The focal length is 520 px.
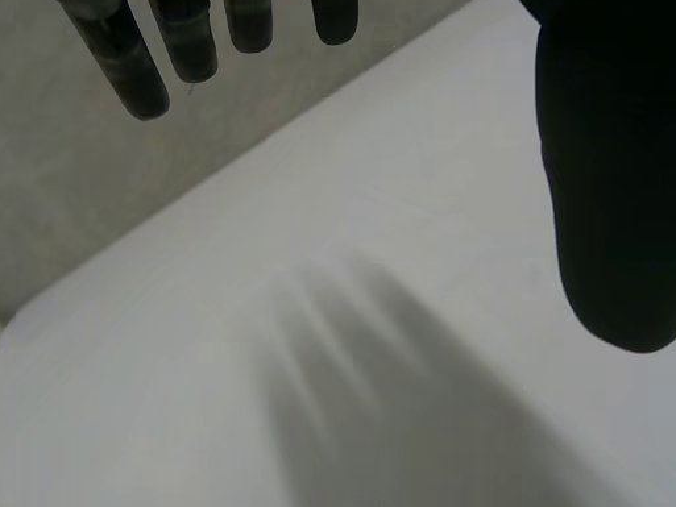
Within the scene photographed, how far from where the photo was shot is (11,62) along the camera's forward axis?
56.7cm

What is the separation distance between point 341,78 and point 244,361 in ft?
1.481

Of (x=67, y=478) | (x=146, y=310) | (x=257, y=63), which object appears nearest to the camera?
(x=67, y=478)

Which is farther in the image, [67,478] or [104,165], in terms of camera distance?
[104,165]

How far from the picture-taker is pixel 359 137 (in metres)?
0.570

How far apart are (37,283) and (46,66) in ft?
0.870

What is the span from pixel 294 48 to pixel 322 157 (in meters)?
0.183

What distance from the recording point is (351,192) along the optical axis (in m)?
0.495

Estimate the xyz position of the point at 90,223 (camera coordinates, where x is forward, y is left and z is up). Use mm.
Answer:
(653, 309, 38)

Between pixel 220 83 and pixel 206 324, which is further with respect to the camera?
pixel 220 83

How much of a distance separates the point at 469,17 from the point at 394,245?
0.428m

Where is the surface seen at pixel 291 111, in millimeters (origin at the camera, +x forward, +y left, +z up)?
(686, 61, 190)

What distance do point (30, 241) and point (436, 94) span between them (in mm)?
516

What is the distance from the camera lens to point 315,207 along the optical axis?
0.503 m

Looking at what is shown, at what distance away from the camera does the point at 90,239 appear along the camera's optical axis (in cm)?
66.0

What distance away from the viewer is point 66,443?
394mm

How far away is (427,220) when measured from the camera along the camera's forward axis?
1.375ft

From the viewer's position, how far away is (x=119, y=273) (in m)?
0.579

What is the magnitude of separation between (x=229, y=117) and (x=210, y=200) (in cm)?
12.1

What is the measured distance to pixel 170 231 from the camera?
60.3 cm

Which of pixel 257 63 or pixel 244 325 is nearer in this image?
pixel 244 325

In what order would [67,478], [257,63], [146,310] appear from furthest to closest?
1. [257,63]
2. [146,310]
3. [67,478]

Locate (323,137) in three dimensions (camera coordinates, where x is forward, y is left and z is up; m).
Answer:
(0.609, 0.017, 0.137)
